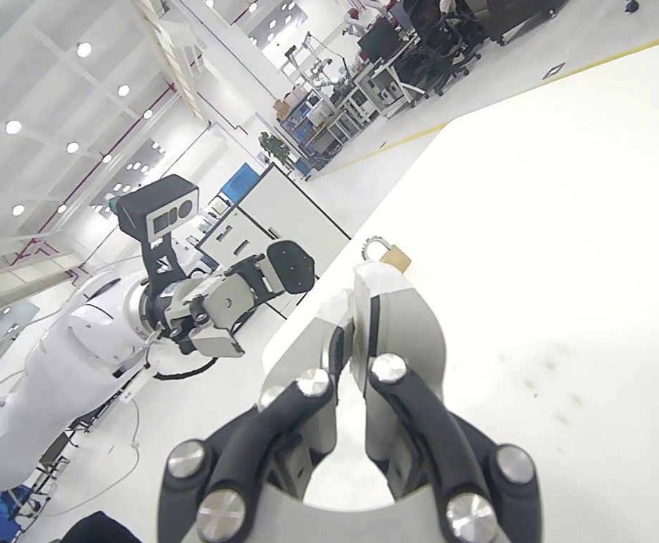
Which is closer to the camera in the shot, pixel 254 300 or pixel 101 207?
pixel 254 300

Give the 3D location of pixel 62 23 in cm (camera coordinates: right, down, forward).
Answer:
(-274.2, -257.0, 340.9)

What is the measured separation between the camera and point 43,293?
5.29 meters

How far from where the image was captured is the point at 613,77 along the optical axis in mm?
355

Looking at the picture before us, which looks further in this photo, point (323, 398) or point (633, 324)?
point (633, 324)

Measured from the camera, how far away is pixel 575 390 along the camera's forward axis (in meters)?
0.18

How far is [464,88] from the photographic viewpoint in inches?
132.75

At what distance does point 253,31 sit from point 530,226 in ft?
21.71

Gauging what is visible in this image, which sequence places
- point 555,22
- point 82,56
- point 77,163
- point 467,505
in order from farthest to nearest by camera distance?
point 77,163, point 82,56, point 555,22, point 467,505

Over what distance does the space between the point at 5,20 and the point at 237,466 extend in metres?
4.62

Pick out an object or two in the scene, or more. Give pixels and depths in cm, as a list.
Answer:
- padlock (396, 254): 42.5 cm

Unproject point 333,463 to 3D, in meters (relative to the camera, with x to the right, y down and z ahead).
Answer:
(0.006, 0.174, 0.301)

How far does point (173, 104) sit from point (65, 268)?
3254 mm

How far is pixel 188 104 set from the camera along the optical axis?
5.79 m

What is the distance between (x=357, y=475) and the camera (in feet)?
0.88

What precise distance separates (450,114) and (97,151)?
5403 millimetres

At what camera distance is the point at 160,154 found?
5.83 m

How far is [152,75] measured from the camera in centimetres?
535.0
